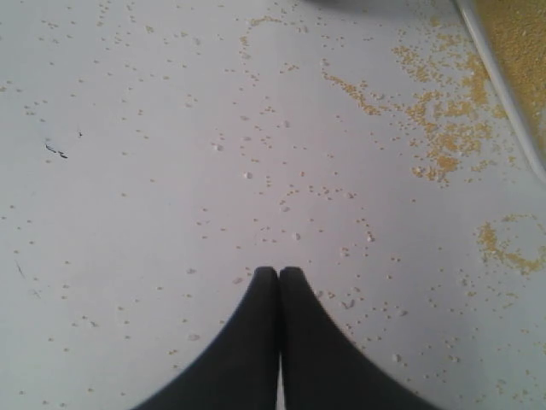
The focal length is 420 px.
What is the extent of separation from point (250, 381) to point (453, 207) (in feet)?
0.847

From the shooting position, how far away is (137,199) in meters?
0.253

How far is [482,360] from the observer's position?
0.894 feet

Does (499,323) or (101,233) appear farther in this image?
(499,323)

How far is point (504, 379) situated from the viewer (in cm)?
27.3

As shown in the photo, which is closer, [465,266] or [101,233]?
[101,233]

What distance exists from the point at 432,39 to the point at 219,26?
6.15 inches

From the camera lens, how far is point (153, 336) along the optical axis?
0.787 ft

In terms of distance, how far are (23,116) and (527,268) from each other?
13.34 inches

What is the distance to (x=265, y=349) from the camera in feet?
0.253

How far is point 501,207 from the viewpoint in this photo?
0.297 metres

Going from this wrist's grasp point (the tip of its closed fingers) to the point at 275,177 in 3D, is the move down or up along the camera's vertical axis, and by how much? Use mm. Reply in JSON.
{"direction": "up", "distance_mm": 38}

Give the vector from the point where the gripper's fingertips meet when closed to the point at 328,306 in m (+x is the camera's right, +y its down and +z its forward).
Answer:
(0.033, 0.042, 0.142)

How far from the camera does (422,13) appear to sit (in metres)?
0.316

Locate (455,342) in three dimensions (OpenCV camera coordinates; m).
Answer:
(0.118, 0.100, 0.272)

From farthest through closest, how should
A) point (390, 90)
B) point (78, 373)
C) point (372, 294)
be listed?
point (390, 90) > point (372, 294) > point (78, 373)

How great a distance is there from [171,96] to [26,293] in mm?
140

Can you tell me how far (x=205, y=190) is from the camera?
0.261m

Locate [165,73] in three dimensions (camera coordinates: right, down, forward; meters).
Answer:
(-0.069, -0.072, 0.271)

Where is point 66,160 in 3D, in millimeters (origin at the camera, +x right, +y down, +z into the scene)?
(-121, -15, 250)

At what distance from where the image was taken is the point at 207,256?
0.254 metres

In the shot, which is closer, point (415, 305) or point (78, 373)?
point (78, 373)

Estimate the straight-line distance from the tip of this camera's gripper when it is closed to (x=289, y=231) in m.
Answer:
0.147

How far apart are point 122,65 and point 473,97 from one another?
9.66 inches

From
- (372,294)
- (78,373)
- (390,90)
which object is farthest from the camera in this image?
(390,90)

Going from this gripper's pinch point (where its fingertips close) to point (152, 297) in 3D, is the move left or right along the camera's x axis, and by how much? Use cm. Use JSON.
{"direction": "left", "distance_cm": 7.1}

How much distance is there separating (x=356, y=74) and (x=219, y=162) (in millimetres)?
116
